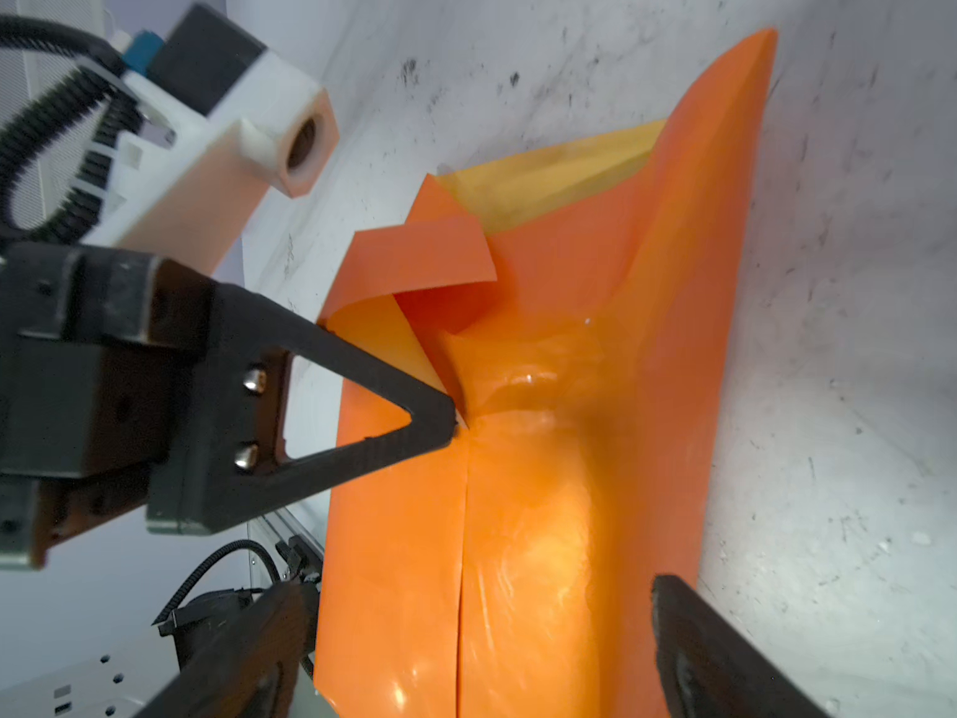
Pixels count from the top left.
Is the orange paper at 500,546 on the gripper's line, within 4 cm?
A) No
B) Yes
=> B) Yes
Tell me the along-axis distance from the gripper's tips to the orange paper at 500,546.
A) 5 cm
B) 4 cm
C) 8 cm
=> B) 4 cm
